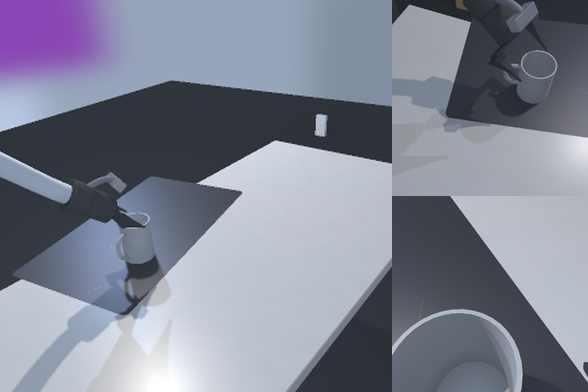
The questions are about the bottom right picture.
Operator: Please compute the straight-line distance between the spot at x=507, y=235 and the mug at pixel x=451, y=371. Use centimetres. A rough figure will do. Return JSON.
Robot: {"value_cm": 23}
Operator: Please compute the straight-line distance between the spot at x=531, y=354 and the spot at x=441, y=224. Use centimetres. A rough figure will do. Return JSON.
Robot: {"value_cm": 27}
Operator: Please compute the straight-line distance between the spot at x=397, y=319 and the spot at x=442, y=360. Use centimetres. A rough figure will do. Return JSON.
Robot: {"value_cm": 10}
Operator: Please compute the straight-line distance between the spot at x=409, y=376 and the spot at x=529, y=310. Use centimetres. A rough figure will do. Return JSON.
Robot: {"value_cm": 16}
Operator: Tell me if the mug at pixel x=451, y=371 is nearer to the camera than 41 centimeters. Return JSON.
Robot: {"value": true}
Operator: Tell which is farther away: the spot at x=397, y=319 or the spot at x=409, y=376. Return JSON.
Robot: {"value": "spot at x=397, y=319"}
